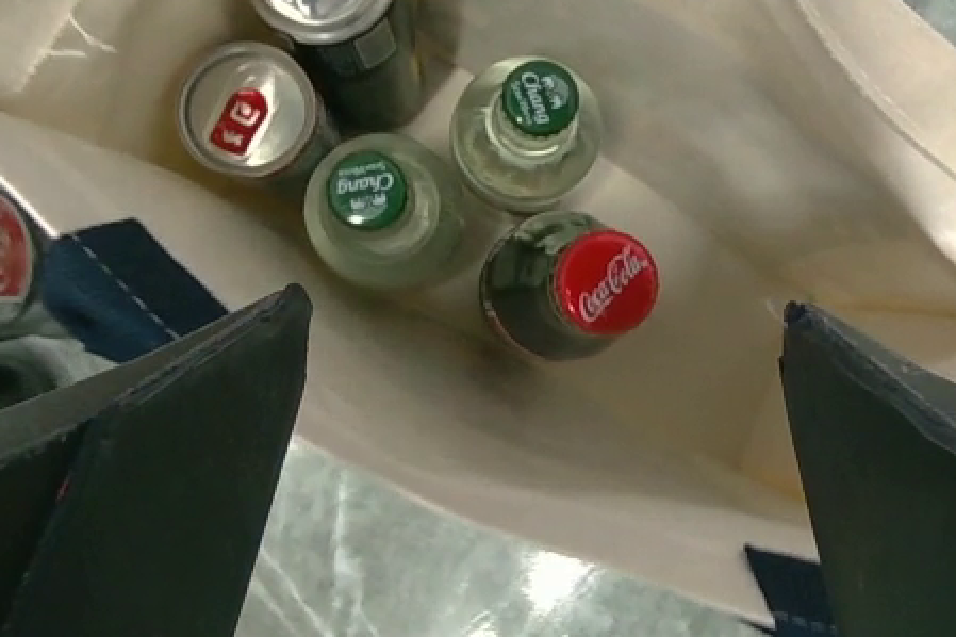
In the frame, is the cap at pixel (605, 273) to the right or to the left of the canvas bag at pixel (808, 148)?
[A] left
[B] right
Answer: [A] left
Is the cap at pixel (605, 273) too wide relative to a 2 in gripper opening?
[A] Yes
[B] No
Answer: [B] No
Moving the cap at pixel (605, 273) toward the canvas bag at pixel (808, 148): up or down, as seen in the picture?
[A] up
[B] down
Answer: [A] up
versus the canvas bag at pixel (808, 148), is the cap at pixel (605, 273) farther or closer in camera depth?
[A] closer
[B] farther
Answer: [A] closer
